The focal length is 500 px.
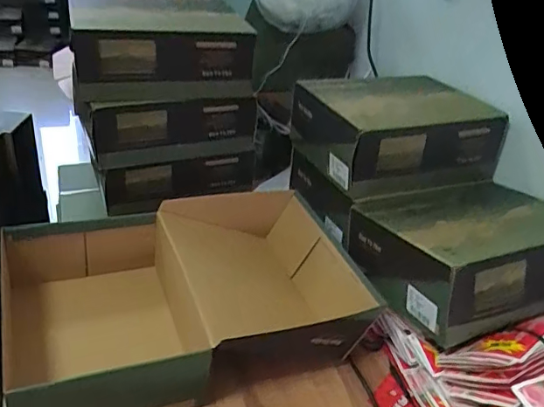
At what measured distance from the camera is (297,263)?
96.9cm

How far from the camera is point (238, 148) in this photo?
109.4cm

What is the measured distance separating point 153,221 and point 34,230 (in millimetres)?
195

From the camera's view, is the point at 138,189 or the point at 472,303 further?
the point at 138,189

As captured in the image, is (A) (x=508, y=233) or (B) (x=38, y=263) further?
(B) (x=38, y=263)

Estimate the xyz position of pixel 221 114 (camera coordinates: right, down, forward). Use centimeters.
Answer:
(-10.0, -17.7, 100.8)

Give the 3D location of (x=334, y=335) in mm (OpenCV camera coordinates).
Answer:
(94, 199, 759)

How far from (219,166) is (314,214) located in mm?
238

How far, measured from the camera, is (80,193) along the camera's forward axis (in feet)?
4.446

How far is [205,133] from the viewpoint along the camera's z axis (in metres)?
1.014

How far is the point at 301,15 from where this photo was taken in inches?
48.71

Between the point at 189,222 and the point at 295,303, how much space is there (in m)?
0.250

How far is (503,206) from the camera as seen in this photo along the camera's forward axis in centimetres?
86.2

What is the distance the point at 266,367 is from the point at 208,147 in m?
0.483

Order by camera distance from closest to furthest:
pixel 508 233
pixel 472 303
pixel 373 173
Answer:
pixel 472 303 → pixel 508 233 → pixel 373 173

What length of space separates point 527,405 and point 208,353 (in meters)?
0.402

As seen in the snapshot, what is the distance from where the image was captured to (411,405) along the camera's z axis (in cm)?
79.9

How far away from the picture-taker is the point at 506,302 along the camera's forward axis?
2.356 ft

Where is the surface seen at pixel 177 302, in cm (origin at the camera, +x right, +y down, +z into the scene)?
(-16.7, 17.6, 89.6)

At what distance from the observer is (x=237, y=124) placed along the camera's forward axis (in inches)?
41.29

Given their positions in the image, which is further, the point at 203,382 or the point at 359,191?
the point at 359,191

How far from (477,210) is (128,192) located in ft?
2.200

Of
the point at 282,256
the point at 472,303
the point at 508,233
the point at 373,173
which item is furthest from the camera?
the point at 282,256
